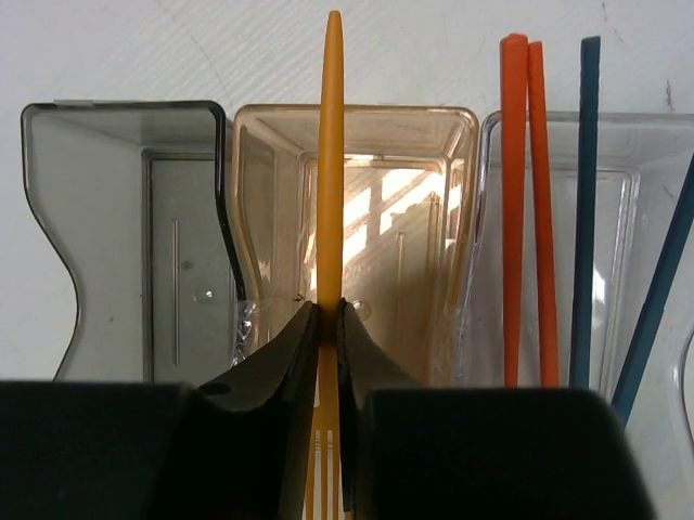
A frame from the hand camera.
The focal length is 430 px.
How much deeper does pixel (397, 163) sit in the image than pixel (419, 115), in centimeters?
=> approx. 6.4 cm
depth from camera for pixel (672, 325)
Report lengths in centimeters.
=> approx. 18.5 cm
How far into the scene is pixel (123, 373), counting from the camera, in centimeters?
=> approx. 21.9 cm
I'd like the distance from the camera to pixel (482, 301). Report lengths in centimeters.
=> approx. 19.7 cm
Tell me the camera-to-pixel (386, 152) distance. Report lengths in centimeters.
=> approx. 19.2 cm
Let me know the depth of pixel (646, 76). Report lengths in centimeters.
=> approx. 17.8 cm
